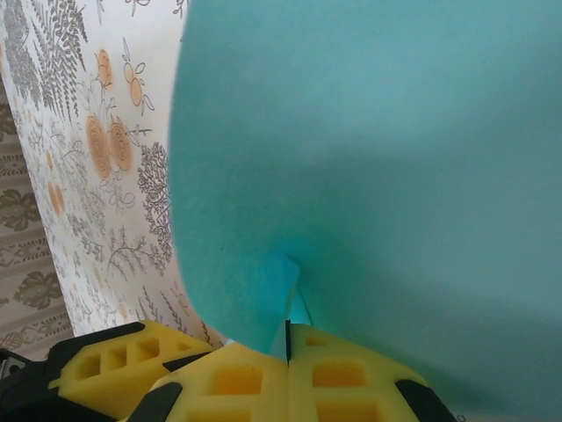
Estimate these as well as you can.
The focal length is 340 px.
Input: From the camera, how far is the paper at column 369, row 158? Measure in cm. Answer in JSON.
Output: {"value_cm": 7.3}
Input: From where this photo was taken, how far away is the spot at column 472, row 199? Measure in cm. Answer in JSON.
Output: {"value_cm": 6.1}
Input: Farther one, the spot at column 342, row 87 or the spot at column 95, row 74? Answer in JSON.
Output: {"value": "spot at column 95, row 74"}
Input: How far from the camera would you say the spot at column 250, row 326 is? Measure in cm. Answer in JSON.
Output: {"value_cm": 9.0}
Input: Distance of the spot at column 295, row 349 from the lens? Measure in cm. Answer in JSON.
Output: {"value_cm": 7.5}
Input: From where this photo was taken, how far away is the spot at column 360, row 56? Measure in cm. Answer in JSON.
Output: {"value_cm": 6.9}
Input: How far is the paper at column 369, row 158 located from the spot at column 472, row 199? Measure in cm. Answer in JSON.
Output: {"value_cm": 2.2}
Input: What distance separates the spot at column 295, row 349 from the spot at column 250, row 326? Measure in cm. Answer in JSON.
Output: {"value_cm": 1.9}
